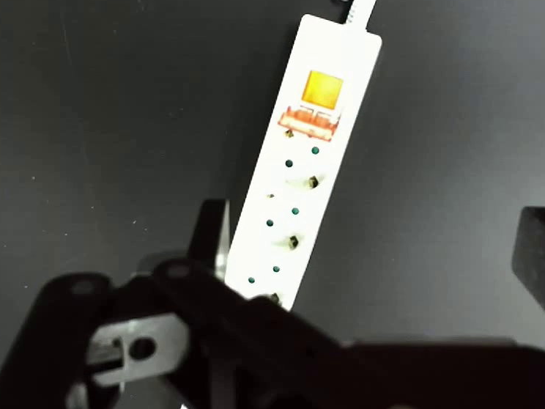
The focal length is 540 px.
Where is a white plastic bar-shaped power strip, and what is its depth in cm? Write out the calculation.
Position in the image: (334, 53)
Edges: (261, 149), (337, 173)
Span in pixels = √((337 − 261)² + (173 − 149)²) = 80 px
Actual span ≈ 5.1 cm
Distance from the camera = focal length × actual span ÷ span in pixels = 540 × 5.1 ÷ 80 = 34.4 cm
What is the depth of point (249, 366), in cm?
8.8
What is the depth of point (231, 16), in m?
0.36
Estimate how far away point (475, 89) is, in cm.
34.3
